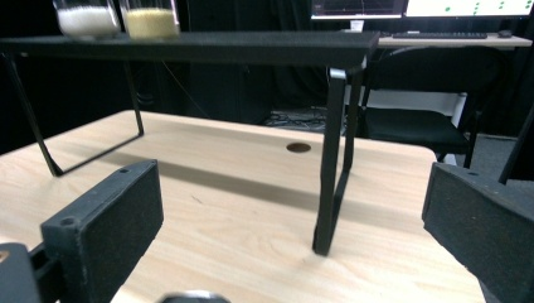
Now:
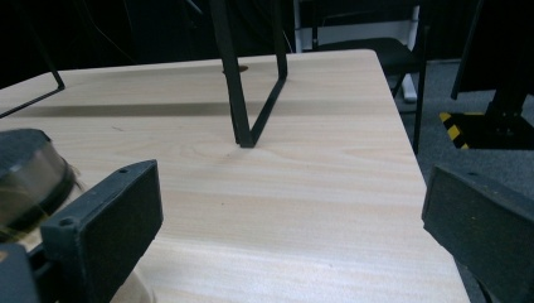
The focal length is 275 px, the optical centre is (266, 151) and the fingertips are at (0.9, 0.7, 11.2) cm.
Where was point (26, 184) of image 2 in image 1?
out of view
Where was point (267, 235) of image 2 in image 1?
out of view
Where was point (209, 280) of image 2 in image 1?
out of view
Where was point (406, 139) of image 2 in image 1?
[475, 282]
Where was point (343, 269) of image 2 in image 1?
out of view
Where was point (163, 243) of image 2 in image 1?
out of view
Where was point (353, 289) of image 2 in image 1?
out of view
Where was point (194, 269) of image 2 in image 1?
out of view
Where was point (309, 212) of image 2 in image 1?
out of view
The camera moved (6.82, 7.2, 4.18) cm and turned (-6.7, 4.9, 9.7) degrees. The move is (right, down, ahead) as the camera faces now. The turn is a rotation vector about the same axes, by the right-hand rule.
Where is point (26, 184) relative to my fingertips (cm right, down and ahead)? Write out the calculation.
In image 1: out of view, so can't triangulate
Depth by eye ≈ 8.5 cm
Right of the camera = (x − centre x) × depth / focal length = (26 − 266) × 8.5 / 275 = -7.4 cm
Down from the camera = (y − centre y) × depth / focal length = (184 − 151) × 8.5 / 275 = 1.0 cm
Offset = (right, down, depth) − fingertips = (-7.4, 1.0, 8.5) − (0.9, 0.7, 11.2) = (-8.3, 0.3, -2.7) cm
If I closed now, would that point be between the fingertips? no
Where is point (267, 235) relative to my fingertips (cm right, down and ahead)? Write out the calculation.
In image 1: out of view, so can't triangulate
Depth by eye ≈ 18.2 cm
Right of the camera = (x − centre x) × depth / focal length = (267 − 266) × 18.2 / 275 = 0.1 cm
Down from the camera = (y − centre y) × depth / focal length = (235 − 151) × 18.2 / 275 = 5.6 cm
Offset = (right, down, depth) − fingertips = (0.1, 5.6, 18.2) − (0.9, 0.7, 11.2) = (-0.8, 4.9, 7.0) cm
If I closed now, would that point be between the fingertips? no
